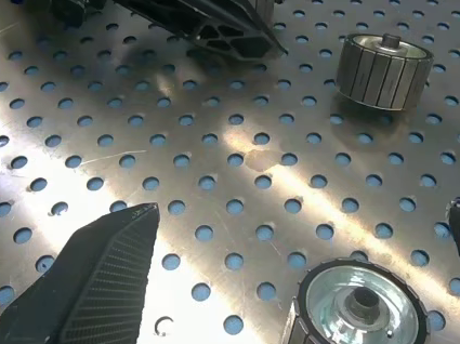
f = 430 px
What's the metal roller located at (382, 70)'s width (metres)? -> 0.037m wide.
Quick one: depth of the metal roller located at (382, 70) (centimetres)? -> That's 17.3cm.
